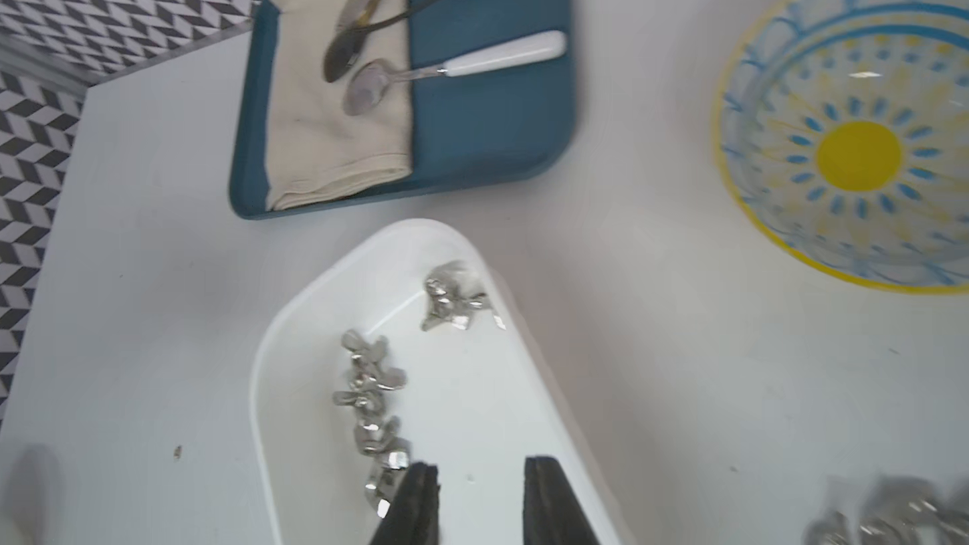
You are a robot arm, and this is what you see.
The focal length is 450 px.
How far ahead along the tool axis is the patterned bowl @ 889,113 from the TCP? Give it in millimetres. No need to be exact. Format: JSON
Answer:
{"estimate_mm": 133}
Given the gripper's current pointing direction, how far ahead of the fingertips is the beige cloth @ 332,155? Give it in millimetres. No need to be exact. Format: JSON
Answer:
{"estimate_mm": 239}
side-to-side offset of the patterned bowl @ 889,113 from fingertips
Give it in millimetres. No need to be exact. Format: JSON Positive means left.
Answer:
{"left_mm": -191}
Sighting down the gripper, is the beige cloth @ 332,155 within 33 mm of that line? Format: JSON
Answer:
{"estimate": false}
